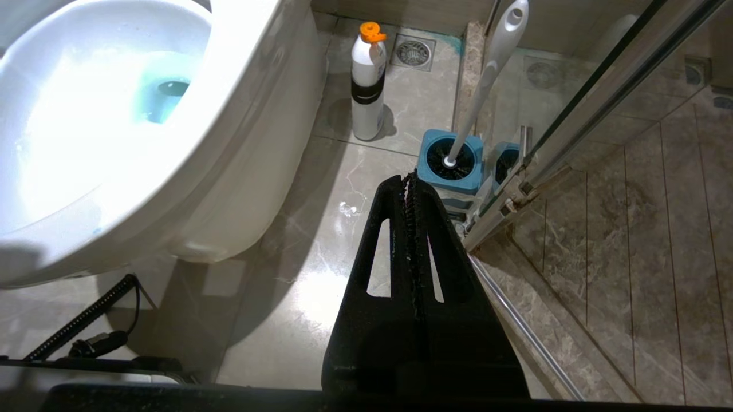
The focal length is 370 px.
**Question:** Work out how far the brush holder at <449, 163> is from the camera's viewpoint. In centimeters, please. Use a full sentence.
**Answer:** The estimated depth of the brush holder at <449, 163> from the camera is 59.5 cm.

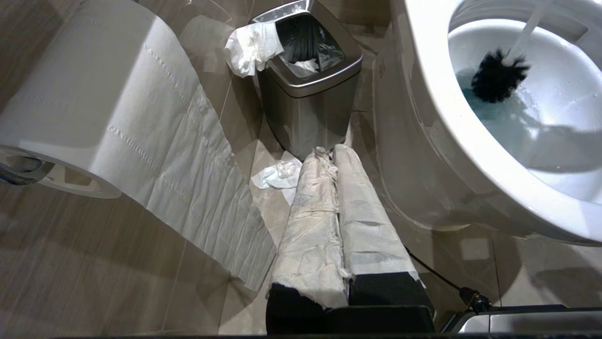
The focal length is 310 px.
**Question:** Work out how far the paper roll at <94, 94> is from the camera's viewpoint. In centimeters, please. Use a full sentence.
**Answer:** The estimated depth of the paper roll at <94, 94> from the camera is 15.1 cm.

